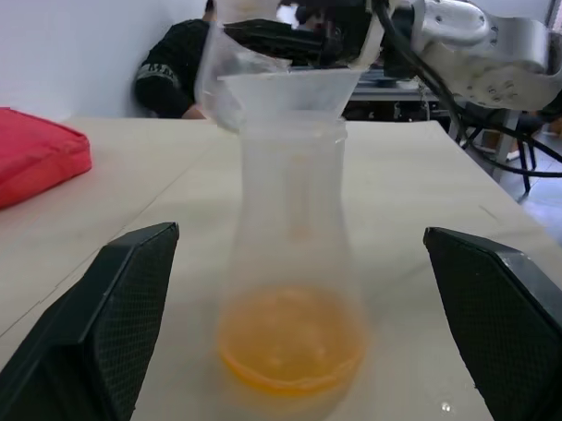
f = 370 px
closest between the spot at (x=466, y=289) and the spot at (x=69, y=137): the spot at (x=466, y=289)
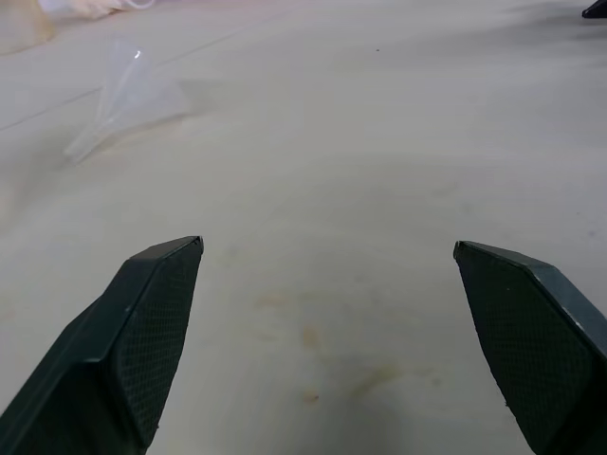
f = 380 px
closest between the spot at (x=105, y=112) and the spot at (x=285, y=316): the spot at (x=285, y=316)
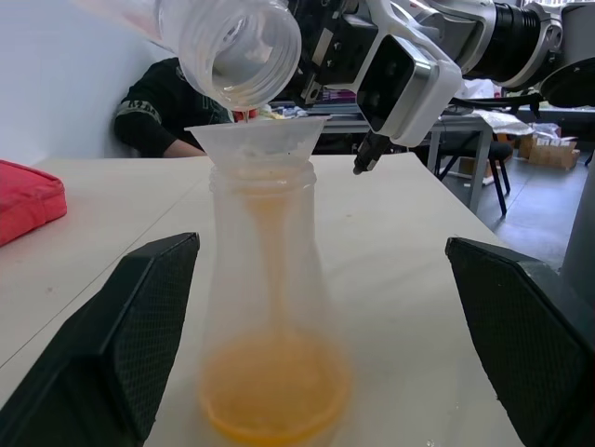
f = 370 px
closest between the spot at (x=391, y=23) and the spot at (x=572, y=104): the spot at (x=391, y=23)
